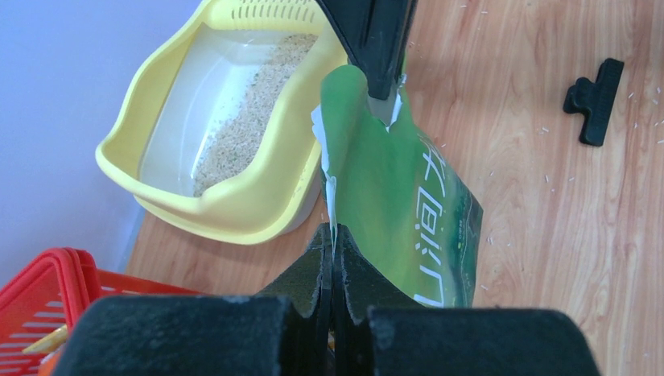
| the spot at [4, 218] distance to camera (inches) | 17.6 |
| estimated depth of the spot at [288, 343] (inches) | 1.4 |
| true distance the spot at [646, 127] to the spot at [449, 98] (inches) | 8.0 |
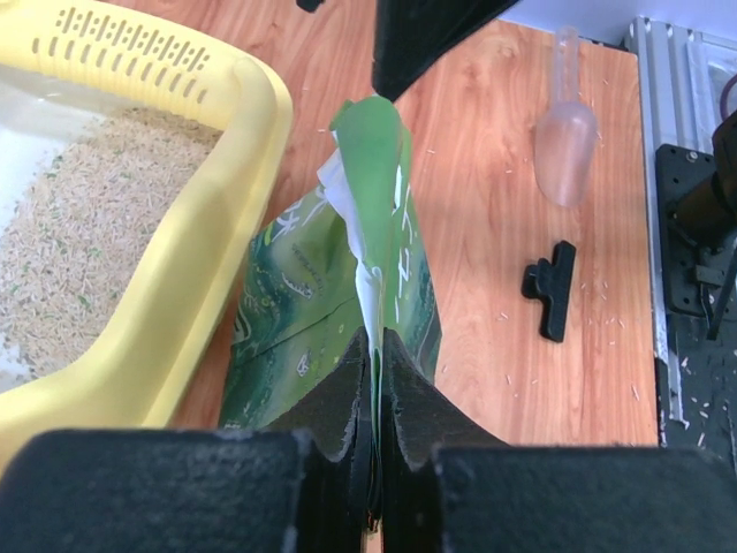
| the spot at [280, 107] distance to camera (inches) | 15.7 |
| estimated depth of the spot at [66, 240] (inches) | 16.3 |
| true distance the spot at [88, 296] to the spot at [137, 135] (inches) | 6.3 |
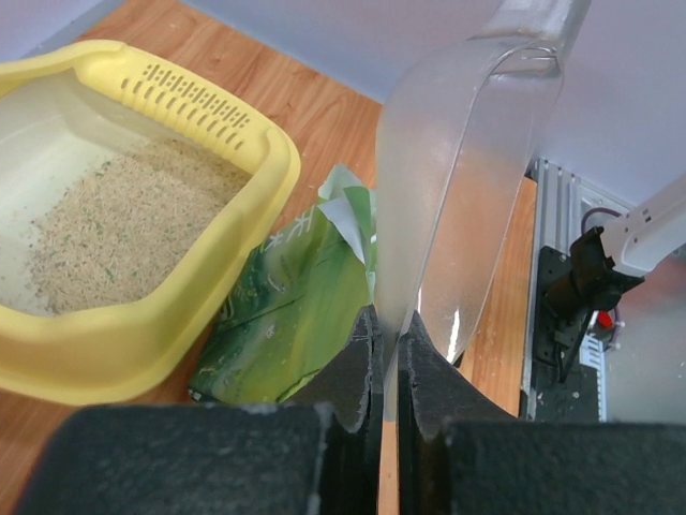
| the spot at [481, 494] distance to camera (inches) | 1.2 |
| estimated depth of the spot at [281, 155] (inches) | 20.2 |
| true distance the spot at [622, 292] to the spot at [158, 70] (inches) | 23.5 |
